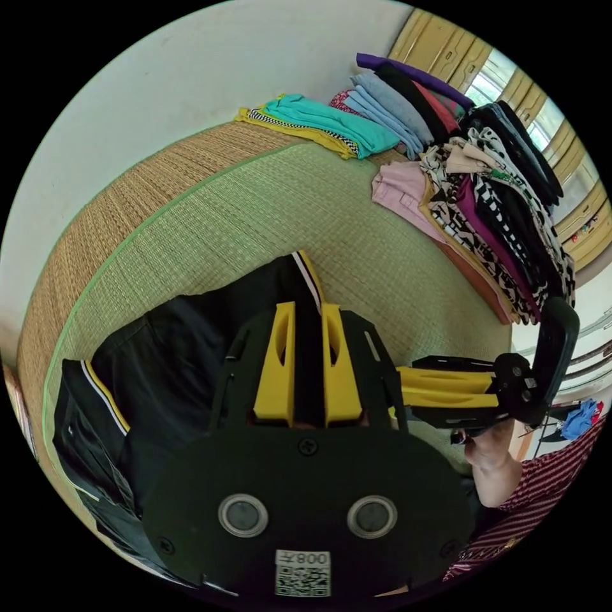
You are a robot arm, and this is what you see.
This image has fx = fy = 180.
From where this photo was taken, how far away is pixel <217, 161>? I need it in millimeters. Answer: 300
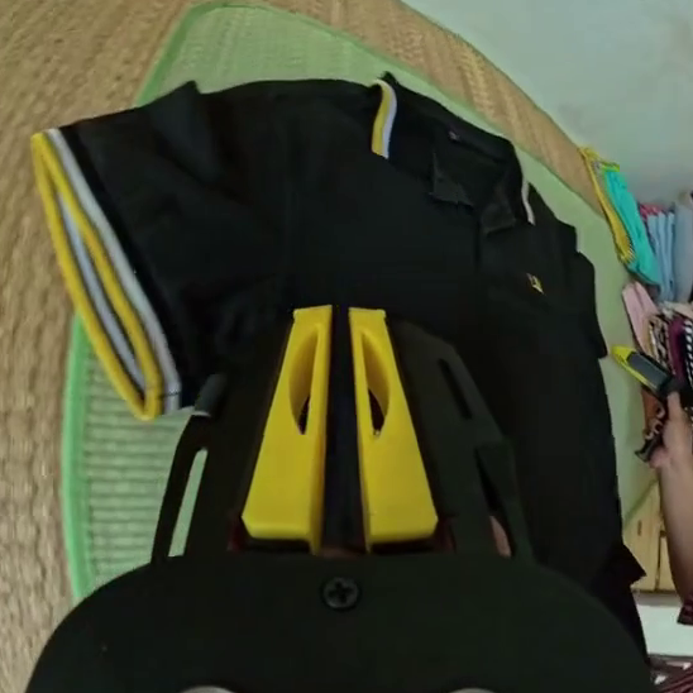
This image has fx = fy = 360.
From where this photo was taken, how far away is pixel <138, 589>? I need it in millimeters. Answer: 46
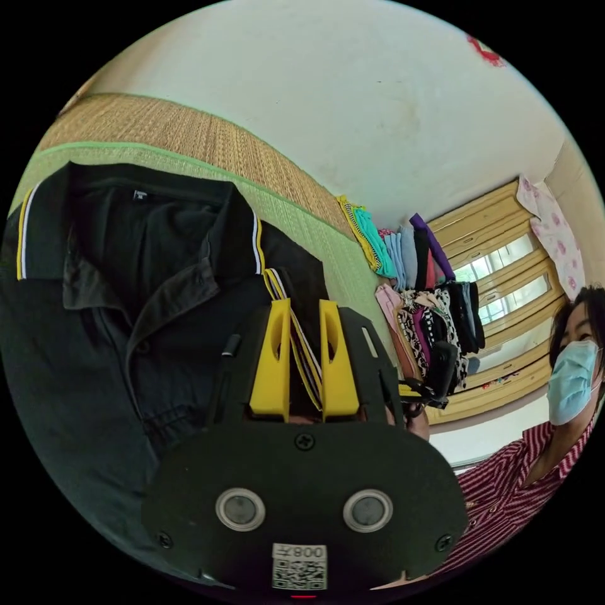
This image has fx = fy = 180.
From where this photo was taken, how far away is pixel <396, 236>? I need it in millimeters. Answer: 1136
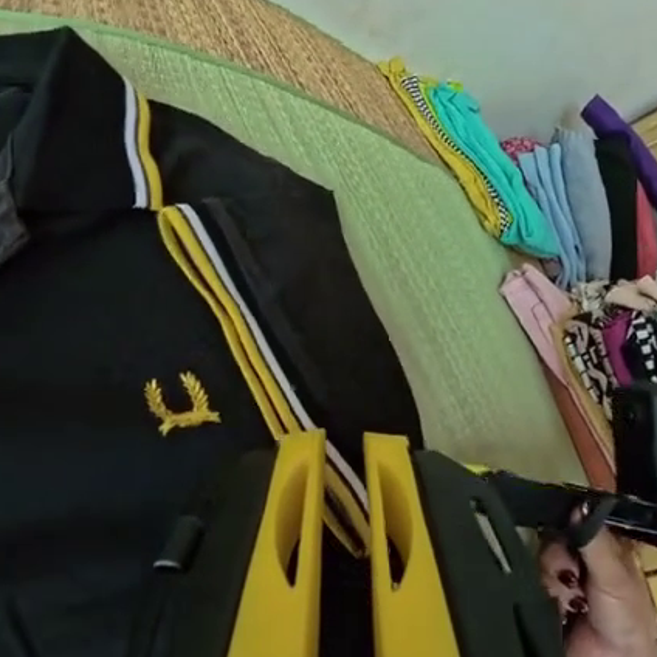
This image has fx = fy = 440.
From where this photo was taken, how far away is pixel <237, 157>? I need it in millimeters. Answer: 374
